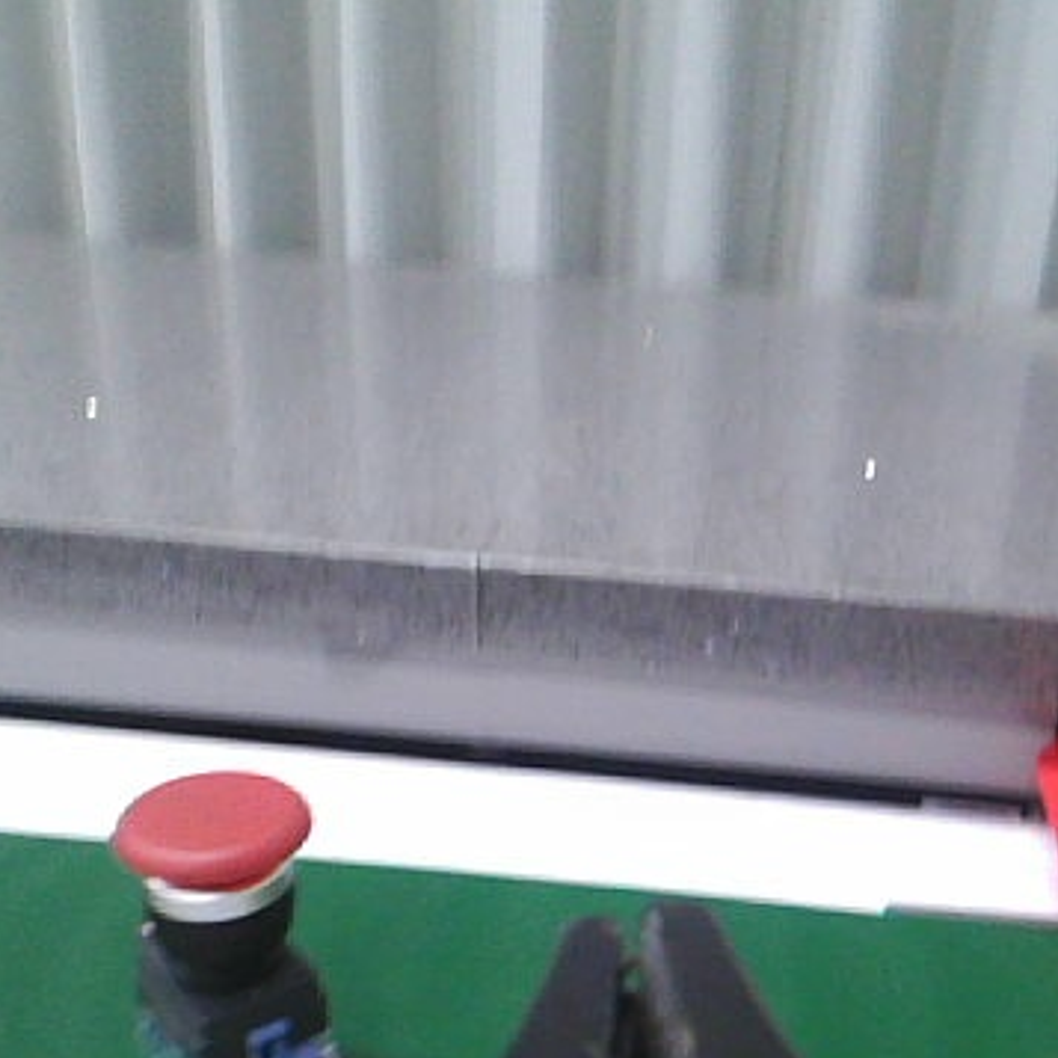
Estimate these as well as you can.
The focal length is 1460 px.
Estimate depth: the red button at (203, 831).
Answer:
277 millimetres.
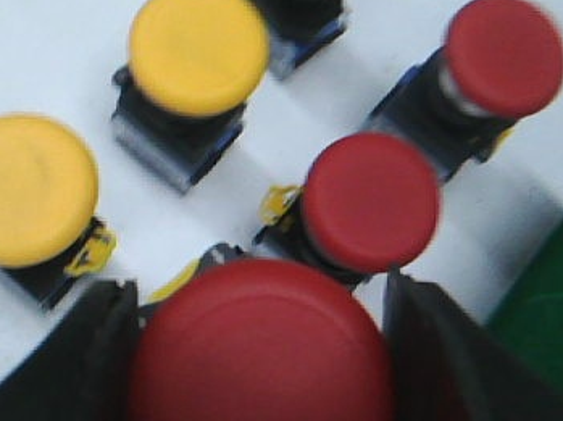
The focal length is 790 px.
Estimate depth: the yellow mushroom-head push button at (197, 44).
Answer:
214 millimetres.
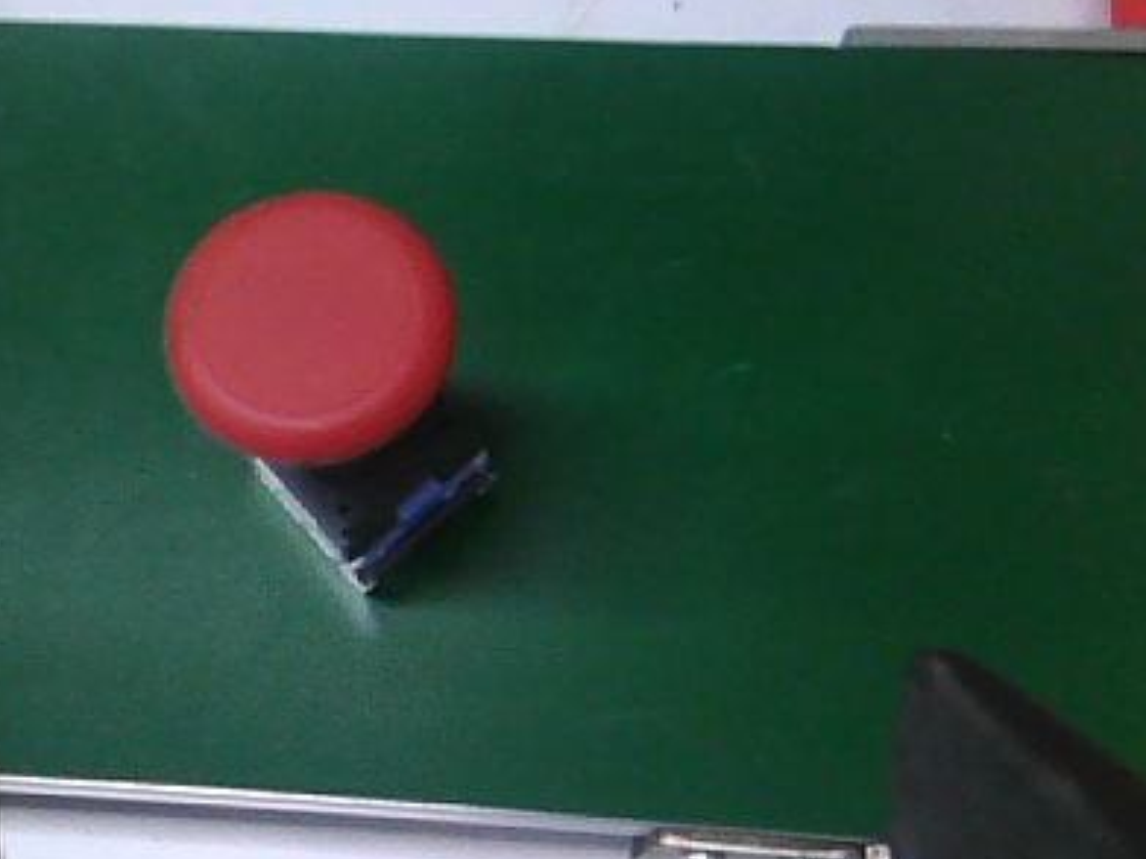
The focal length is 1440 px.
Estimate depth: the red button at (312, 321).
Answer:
198 millimetres.
